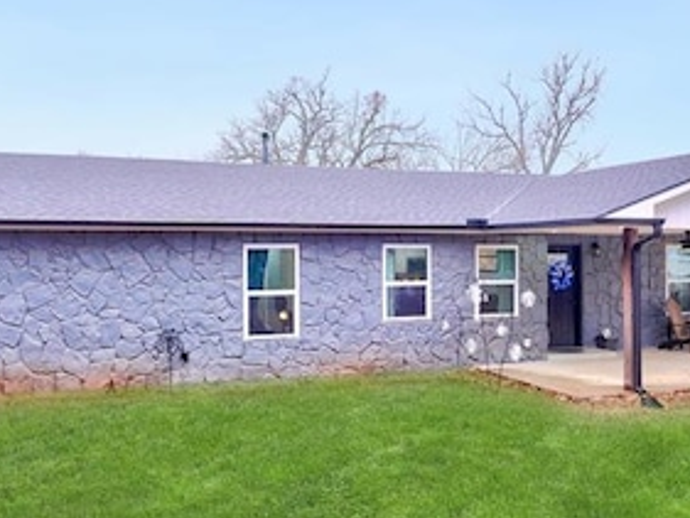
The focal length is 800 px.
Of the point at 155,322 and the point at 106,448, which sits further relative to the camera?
the point at 155,322

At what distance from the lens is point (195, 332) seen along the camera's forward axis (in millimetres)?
11750

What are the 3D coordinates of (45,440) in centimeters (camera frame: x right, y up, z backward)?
(-314, -191, -843)

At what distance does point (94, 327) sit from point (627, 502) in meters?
7.55

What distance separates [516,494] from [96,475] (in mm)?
3819

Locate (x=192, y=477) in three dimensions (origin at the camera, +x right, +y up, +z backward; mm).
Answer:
(-1394, -2009, -7329)

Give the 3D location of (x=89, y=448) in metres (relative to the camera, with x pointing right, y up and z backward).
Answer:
(-2.60, -1.93, -8.16)

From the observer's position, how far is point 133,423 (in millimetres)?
9030

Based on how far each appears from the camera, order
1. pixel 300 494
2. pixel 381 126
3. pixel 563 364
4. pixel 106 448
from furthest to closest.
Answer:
pixel 381 126
pixel 563 364
pixel 106 448
pixel 300 494

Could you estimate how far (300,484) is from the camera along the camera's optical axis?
7.08 metres

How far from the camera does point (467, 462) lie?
7529 mm

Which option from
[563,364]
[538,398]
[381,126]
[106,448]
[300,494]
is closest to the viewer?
[300,494]

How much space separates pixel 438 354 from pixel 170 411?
16.9 feet

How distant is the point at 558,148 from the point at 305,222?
87.5ft

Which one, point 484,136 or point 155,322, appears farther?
point 484,136

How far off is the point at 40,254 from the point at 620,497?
8.08 m

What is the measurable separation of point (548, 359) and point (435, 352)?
215 centimetres

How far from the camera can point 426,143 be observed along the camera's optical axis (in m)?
36.4

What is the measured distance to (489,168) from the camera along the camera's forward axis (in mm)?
36676

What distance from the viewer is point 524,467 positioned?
24.4 ft

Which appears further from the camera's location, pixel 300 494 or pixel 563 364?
pixel 563 364

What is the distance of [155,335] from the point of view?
11.5 metres

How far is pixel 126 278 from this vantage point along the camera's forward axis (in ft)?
37.6
